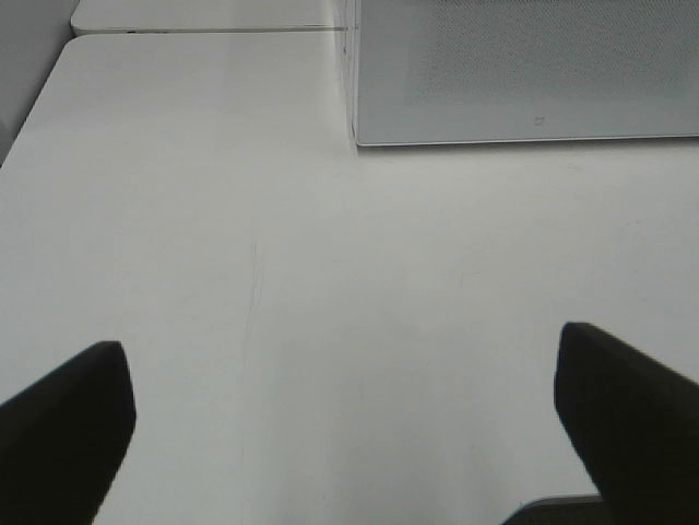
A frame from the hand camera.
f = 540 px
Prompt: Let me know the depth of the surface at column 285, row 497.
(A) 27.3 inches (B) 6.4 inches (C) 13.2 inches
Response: C

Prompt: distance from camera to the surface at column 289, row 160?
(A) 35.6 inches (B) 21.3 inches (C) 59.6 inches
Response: B

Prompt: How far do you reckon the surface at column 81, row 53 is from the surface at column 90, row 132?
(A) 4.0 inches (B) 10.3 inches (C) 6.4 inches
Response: C

